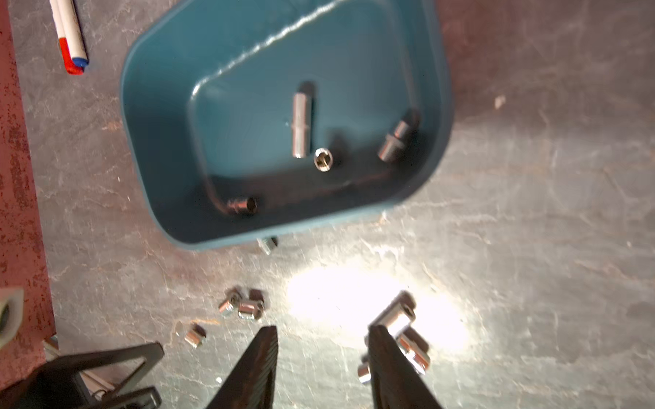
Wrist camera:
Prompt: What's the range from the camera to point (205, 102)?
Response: Maybe 24.8 centimetres.

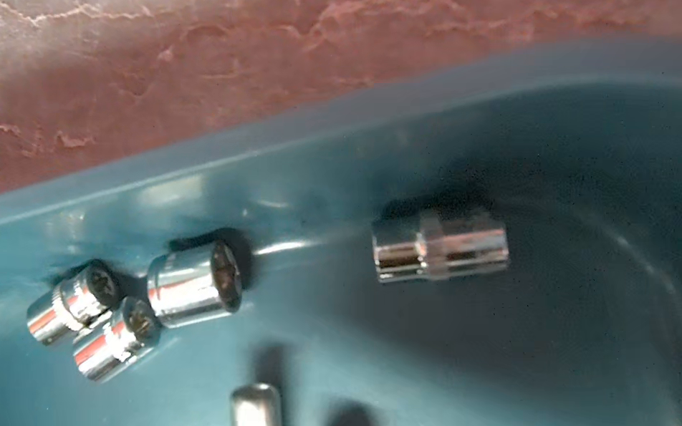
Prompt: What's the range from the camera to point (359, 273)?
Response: Maybe 13.4 centimetres.

